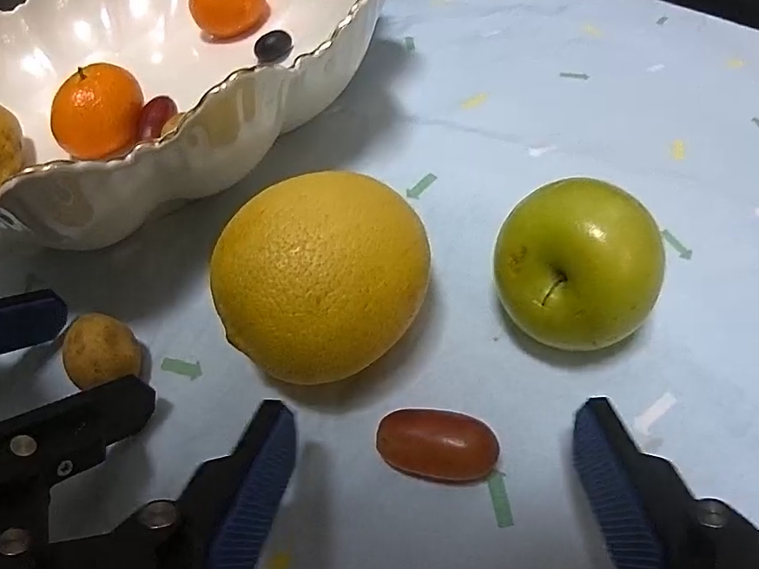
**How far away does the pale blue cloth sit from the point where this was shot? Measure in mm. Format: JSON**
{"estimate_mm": 230}

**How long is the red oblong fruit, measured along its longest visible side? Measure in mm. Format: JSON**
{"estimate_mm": 31}

